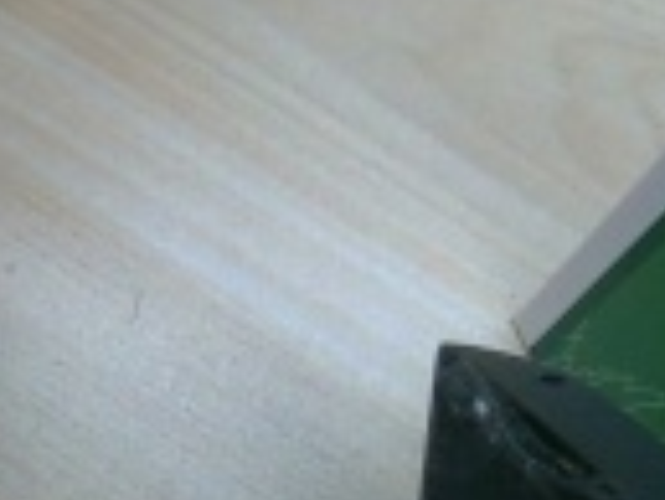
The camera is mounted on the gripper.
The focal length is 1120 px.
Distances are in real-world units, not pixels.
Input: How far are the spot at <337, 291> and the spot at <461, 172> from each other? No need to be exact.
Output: The distance is about 1 in.
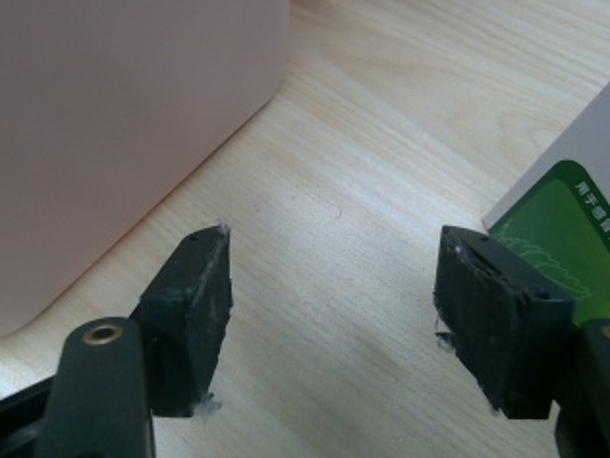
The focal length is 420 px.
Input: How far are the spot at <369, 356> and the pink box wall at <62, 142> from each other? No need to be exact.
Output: The distance is about 4 in.
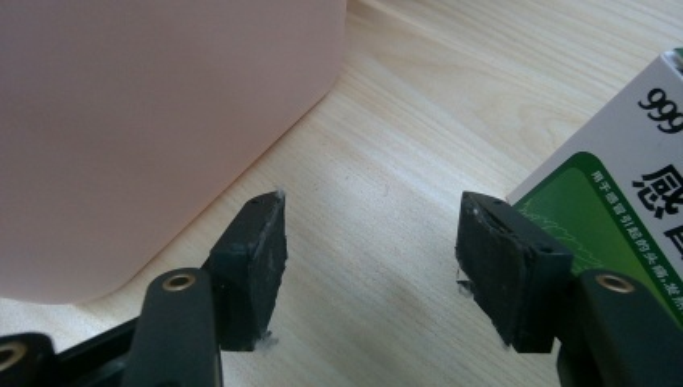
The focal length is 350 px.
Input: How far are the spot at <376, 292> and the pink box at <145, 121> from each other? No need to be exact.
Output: The distance is about 4 in.
